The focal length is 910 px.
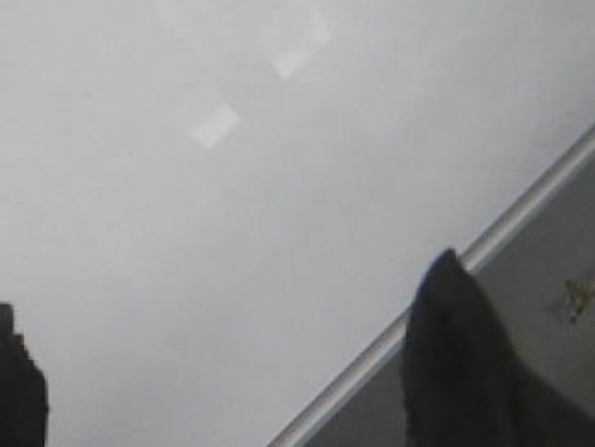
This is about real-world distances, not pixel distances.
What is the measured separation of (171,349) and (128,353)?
0.020m

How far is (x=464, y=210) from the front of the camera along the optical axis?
0.452 m

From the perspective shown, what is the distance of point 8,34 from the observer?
286 mm

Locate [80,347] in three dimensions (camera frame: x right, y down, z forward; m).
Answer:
(-0.086, 0.049, 0.360)

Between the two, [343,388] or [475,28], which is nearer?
[475,28]

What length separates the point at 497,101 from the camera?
428 mm

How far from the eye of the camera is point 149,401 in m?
0.393

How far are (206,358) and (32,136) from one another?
139mm

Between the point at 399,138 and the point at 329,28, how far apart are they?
7.1cm

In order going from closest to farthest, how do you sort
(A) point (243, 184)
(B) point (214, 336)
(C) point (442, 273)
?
(C) point (442, 273)
(A) point (243, 184)
(B) point (214, 336)

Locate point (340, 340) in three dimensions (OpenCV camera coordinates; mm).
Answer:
(20, 56, 444)

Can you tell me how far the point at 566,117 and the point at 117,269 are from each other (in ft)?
0.788

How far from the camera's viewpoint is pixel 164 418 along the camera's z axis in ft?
1.321

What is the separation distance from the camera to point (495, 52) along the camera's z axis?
16.24 inches

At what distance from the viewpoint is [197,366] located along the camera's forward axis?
1.311 feet

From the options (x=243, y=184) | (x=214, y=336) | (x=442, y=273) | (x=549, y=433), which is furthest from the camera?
(x=214, y=336)

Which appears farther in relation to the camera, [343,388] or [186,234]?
[343,388]

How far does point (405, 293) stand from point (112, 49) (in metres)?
0.210

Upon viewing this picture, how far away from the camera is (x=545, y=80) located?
1.443ft

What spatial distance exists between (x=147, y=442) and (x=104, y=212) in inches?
4.72

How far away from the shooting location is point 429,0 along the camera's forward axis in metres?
0.377

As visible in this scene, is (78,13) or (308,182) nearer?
(78,13)

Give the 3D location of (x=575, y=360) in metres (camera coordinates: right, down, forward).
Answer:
(0.330, 0.162, 1.140)
